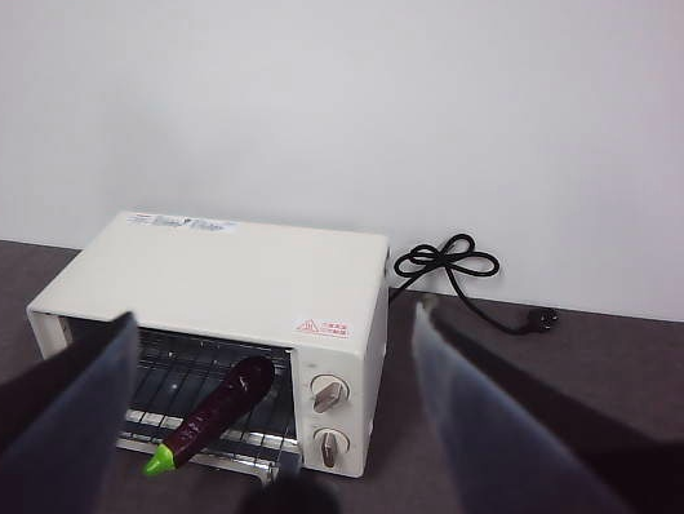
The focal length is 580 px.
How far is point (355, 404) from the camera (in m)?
0.56
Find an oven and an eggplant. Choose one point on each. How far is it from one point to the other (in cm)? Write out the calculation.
Oven: pixel (226, 282), depth ~ 63.3 cm
Eggplant: pixel (208, 412), depth ~ 59.0 cm
Difference across the image ~ 12.8 cm
Depth difference = 63.3 - 59.0 = 4.3 cm
Total distance = sqrt(difference across the image**2 + depth difference**2) = sqrt(12.8**2 + 4.3**2) = 13.5 cm
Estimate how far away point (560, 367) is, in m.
0.78
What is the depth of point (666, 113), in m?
0.71
